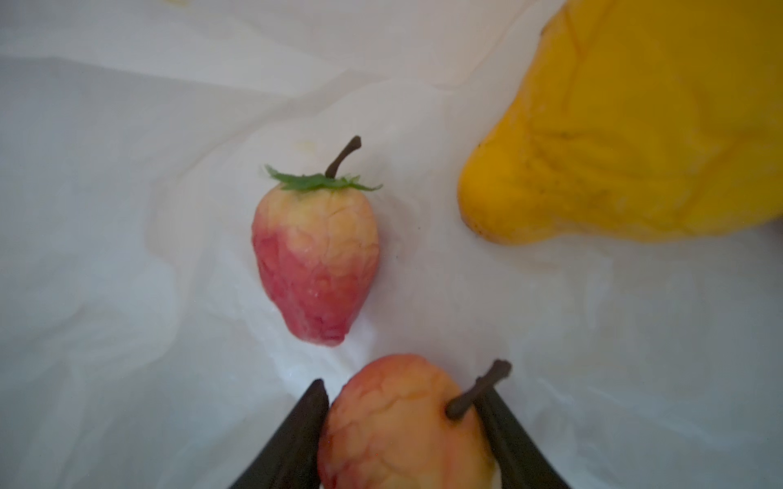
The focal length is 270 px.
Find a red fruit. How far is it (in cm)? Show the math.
Pixel: (314, 221)
Endpoints: (252, 240), (378, 241)
Span in pixels = √((378 − 252)² + (241 − 240)²) = 126 px
Physical span ≈ 5.0 cm
Distance = focal length × physical span / span in pixels = 270 × 5.0 / 126 = 10.7 cm
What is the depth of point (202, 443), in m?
0.17
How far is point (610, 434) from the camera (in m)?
0.09
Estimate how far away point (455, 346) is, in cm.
11.5
